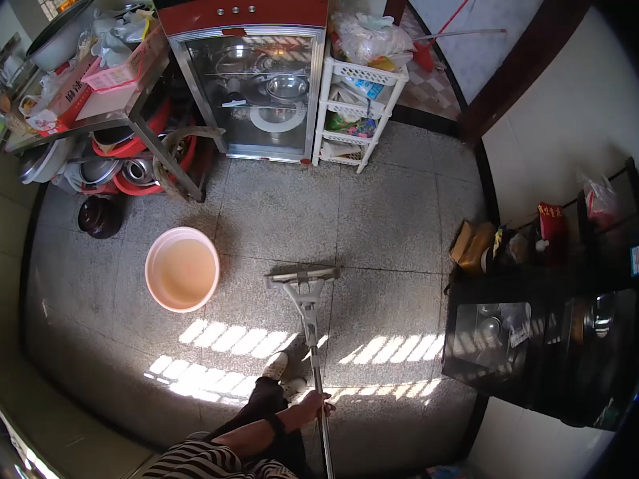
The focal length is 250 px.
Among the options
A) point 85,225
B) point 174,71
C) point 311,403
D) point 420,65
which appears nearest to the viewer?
point 311,403

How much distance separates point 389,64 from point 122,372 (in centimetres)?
193.7

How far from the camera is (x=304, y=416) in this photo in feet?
1.393

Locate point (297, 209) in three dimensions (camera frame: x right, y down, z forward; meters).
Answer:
(-0.112, -0.152, 1.231)

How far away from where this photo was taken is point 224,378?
1012 millimetres

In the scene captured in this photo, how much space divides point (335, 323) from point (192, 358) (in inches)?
29.25

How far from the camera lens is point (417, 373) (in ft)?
3.678

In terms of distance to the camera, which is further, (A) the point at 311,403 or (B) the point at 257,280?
(B) the point at 257,280

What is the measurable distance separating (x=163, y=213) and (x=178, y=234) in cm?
32.5

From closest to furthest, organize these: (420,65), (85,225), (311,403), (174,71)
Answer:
(311,403)
(174,71)
(85,225)
(420,65)

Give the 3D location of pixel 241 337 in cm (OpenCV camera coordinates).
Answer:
(-36.2, 47.2, 106.3)

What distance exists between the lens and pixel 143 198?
1154mm

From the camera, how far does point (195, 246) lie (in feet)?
3.102

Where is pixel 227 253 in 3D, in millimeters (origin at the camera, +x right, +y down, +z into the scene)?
(-448, 72, 1139)

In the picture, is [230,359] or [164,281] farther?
[230,359]

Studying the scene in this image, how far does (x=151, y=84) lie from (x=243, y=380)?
127.8cm

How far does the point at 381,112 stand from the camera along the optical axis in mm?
818

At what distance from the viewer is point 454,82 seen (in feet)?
5.239

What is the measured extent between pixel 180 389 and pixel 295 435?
0.798 meters

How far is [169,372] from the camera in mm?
979

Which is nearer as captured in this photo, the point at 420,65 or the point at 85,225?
the point at 85,225

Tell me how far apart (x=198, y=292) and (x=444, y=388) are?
1.435 m

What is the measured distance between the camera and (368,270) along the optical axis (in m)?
1.208
